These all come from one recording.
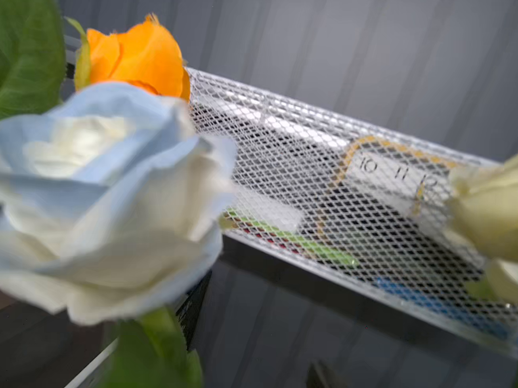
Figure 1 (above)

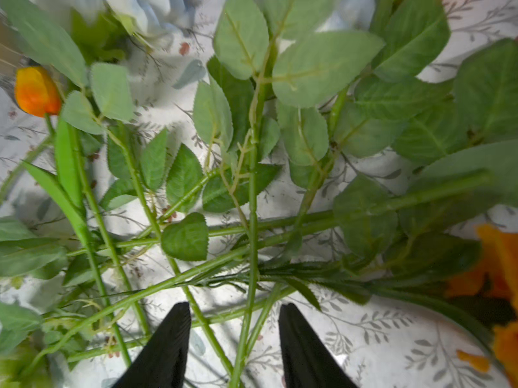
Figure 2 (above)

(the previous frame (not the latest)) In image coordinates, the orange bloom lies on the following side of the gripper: left.
